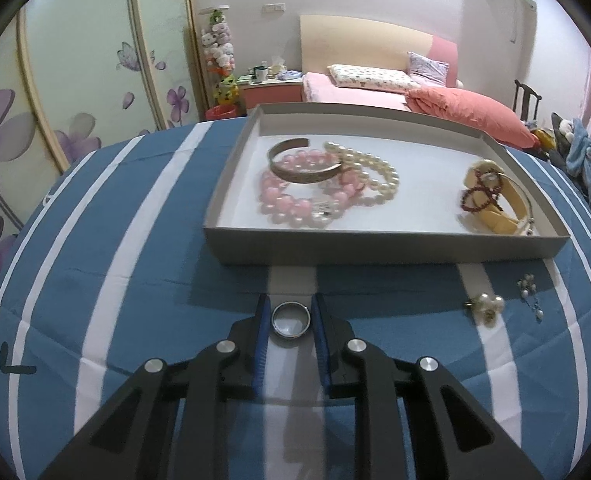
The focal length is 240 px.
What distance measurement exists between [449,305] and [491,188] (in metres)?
0.12

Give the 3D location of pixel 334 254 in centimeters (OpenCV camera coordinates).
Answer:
(2.2, 0.8, 13.3)

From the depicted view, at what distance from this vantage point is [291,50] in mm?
1520

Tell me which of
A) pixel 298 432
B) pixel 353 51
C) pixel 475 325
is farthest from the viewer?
pixel 353 51

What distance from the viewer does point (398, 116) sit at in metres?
0.25

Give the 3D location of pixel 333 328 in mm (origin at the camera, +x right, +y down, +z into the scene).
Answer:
(15, 35, 89)

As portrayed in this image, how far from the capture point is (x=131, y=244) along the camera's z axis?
16.1cm

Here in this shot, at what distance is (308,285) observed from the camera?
0.14 meters

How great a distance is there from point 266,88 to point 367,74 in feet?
2.45

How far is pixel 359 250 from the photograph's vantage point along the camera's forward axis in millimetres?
128

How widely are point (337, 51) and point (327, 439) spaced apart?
2.17 m

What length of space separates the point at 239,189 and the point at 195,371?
0.493ft

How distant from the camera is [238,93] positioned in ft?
5.29

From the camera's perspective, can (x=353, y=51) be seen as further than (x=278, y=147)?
Yes

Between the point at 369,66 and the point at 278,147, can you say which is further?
the point at 369,66

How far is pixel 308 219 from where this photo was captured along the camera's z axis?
0.17 m

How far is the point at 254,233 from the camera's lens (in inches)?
4.74

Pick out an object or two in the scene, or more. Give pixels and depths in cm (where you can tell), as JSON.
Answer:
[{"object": "drop earring", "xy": [531, 295]}, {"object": "yellow bangle", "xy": [498, 215]}, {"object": "grey tray", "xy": [370, 248], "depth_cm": 12.7}, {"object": "blue striped cloth", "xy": [137, 262], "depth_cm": 15.0}, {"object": "silver ring", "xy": [291, 320]}, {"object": "metal cuff", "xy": [304, 175], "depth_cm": 17.7}]
